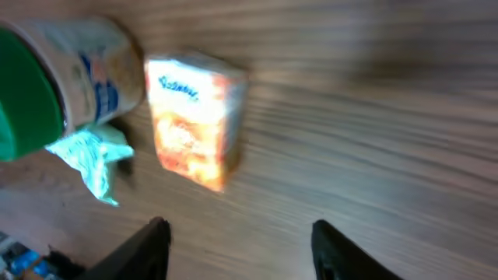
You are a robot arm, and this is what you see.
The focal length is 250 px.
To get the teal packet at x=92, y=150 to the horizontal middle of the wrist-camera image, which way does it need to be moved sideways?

right

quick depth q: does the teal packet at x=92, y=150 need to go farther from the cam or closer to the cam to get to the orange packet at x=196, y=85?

closer

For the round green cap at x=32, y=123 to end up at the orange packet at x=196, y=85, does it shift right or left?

right

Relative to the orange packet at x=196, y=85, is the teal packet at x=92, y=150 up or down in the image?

down

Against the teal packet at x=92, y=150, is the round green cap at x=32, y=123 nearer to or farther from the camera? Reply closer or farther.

closer

